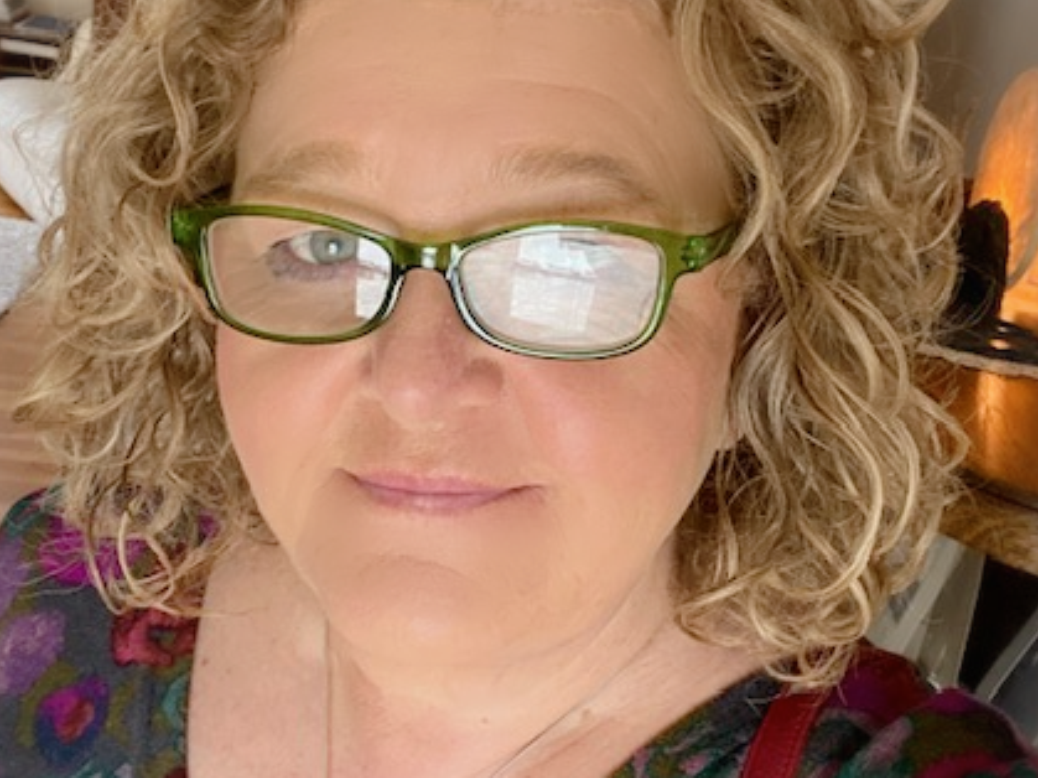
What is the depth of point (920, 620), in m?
0.789
